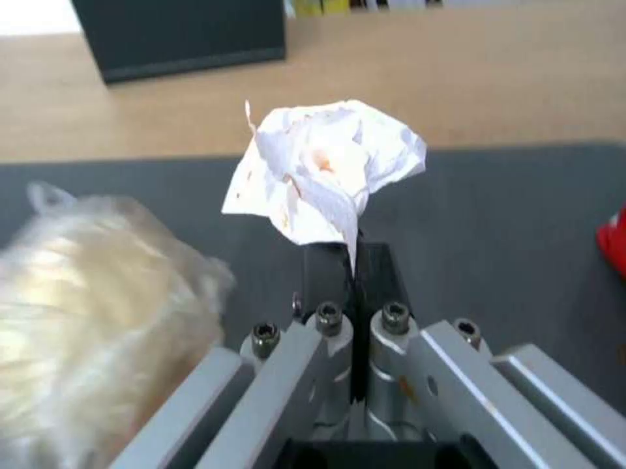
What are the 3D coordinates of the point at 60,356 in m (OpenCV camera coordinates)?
(-0.085, 0.030, 0.106)

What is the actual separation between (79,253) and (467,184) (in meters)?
0.22

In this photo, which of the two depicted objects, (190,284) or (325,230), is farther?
(190,284)

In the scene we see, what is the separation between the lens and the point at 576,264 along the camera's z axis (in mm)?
180

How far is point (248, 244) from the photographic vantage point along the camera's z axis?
0.20m

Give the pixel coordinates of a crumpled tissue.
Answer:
[326, 165]

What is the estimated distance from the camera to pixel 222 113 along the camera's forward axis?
29.1 centimetres

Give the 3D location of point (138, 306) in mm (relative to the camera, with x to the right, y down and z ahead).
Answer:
(-66, 20, 119)

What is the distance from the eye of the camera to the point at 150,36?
318mm

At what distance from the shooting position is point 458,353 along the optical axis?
73 millimetres

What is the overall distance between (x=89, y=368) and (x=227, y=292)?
0.07 m

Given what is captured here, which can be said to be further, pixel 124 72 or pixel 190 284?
pixel 124 72

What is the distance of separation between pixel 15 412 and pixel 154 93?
27.5cm

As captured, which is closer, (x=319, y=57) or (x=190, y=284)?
(x=190, y=284)

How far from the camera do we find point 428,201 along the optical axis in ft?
0.70

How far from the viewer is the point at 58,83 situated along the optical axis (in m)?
0.35

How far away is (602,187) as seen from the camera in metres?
0.21

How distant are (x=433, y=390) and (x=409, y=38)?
0.36 meters
